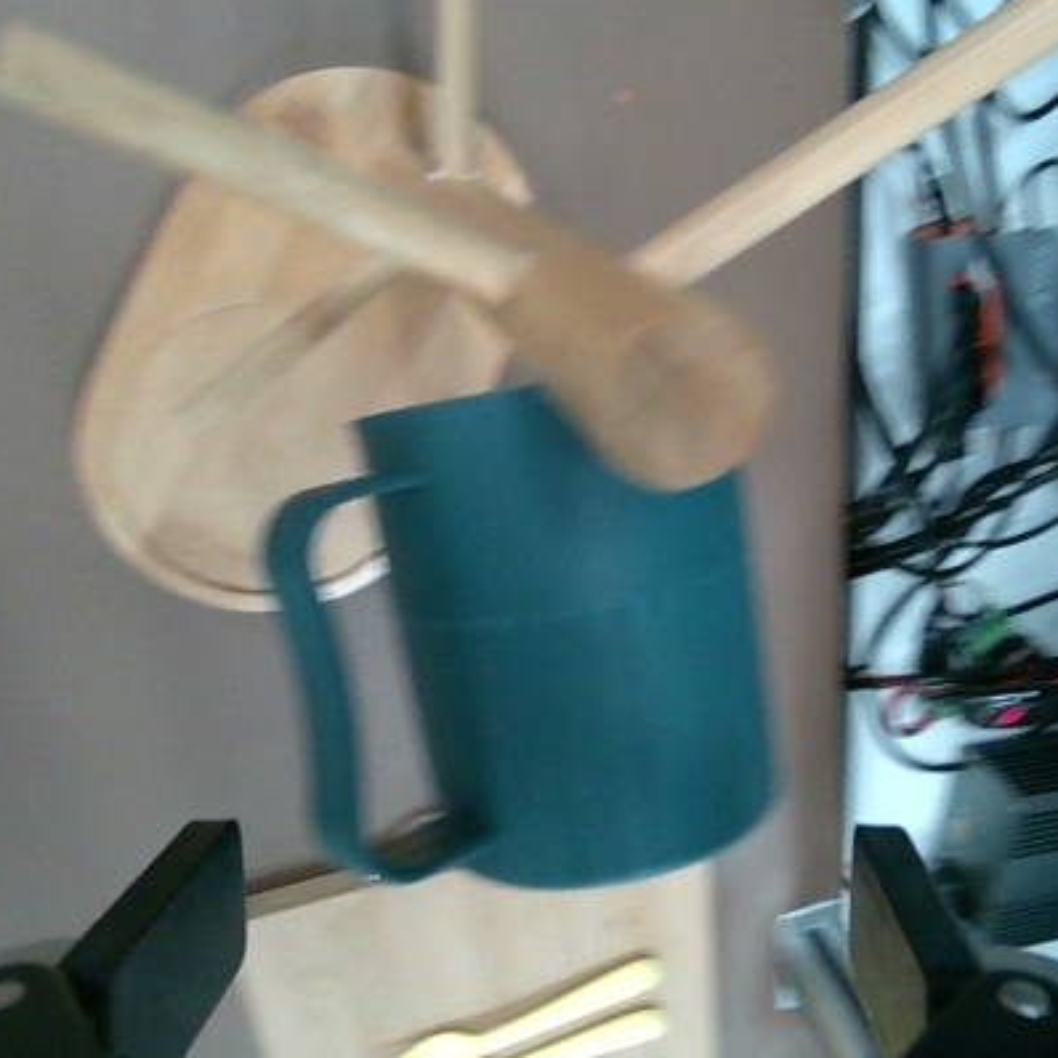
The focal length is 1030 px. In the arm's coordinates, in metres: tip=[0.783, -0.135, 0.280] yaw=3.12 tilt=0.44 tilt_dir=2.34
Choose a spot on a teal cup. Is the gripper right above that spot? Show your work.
Teal cup: at (564, 644)
Going straight down, the gripper lands at: (501, 768)
Gap right in the image ≈ 0.012 m
Gap up in the image ≈ 0.024 m
Image right, in the arm's axes = (cos(yaw), sin(yaw)) = (cos(3.12), sin(3.12)) = (-1.000, 0.022)
Image up, in the arm's axes = (-sin(yaw), cos(yaw)) = (-0.022, -1.000)
Move = gap right × image right + gap up × image up = 0.012 × (-1.000, 0.022) + 0.024 × (-0.022, -1.000) = (-0.013, -0.024) m
New position = tip + move = (0.783, -0.135) + (-0.013, -0.024) = (0.770, -0.159) m
Length of the move = √((-0.013)² + (-0.024)²) = 0.027 m
Lined up (within 0.02 m)? 0.027 ≥ 0.02, so no
